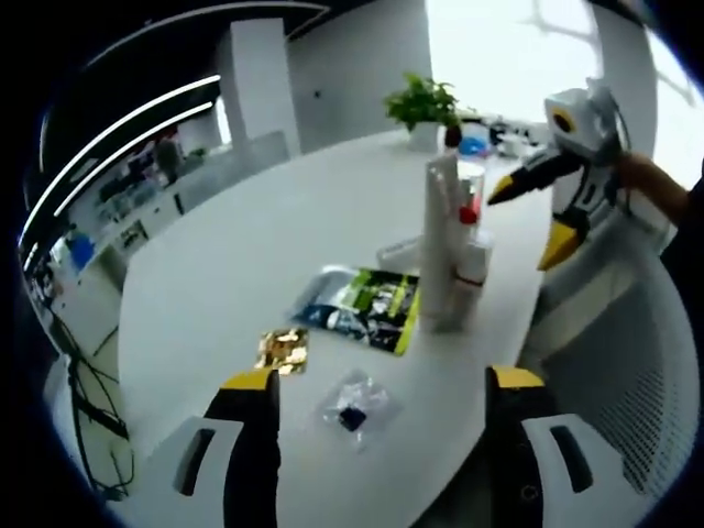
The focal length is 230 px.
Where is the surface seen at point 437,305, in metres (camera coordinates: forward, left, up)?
(0.218, -0.061, -0.033)

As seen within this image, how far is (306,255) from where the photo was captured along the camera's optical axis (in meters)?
0.389

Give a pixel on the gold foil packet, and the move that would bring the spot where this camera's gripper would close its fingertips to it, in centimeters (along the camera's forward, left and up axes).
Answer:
(283, 350), offset (12.8, 10.5, -4.3)

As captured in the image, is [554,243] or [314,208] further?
[314,208]

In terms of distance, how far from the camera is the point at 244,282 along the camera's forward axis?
355mm

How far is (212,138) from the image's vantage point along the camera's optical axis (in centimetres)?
286.9

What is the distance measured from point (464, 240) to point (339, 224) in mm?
317

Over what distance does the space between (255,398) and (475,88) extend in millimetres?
2500

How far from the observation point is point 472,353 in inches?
8.86

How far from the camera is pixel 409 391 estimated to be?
205 millimetres

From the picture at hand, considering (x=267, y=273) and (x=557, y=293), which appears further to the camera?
(x=267, y=273)

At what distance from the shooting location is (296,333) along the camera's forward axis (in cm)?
26.9

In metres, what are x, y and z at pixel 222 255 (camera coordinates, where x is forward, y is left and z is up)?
(0.431, 0.328, 0.033)

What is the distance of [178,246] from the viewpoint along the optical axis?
511 millimetres

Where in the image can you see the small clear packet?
(354,413)

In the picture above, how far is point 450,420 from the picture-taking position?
0.175 meters

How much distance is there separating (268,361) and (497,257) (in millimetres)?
357

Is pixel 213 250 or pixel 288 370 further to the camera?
pixel 213 250

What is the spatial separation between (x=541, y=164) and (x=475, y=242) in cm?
13.8
